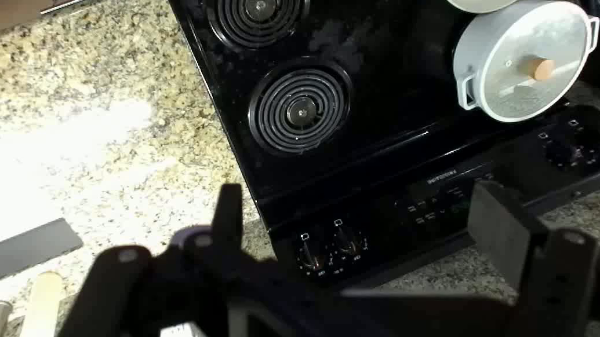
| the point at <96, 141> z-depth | 0.817 m |
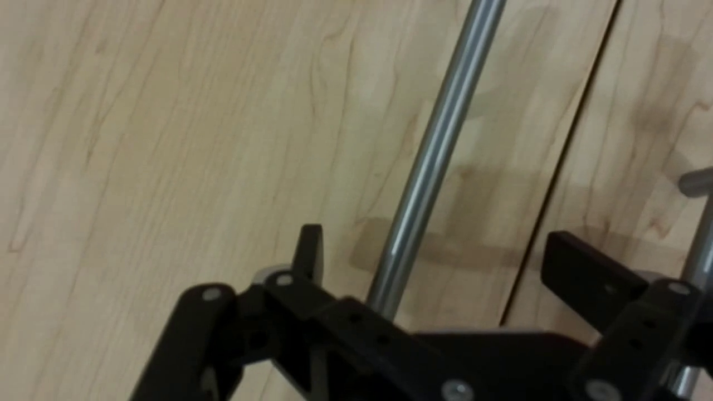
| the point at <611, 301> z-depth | 0.099 m |
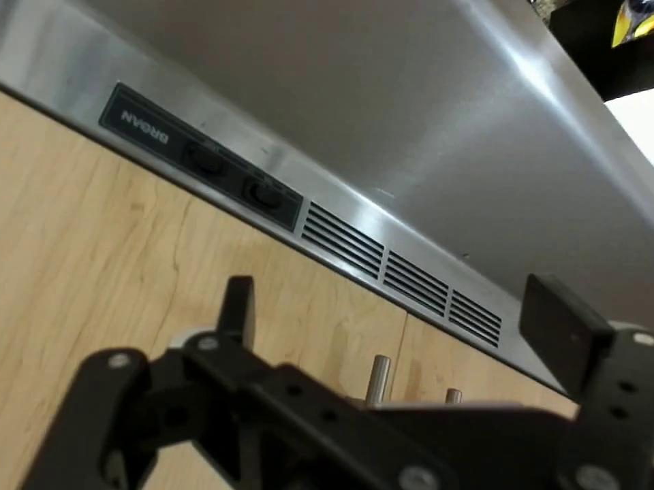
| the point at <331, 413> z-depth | 0.086 m |
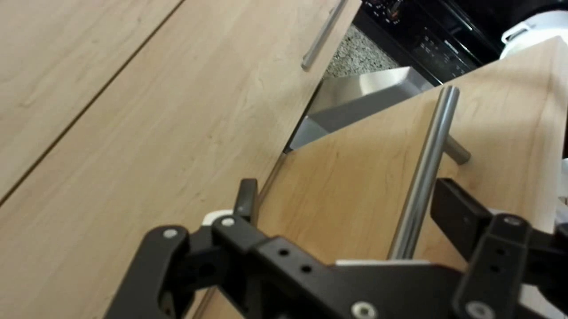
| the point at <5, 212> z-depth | 0.356 m |
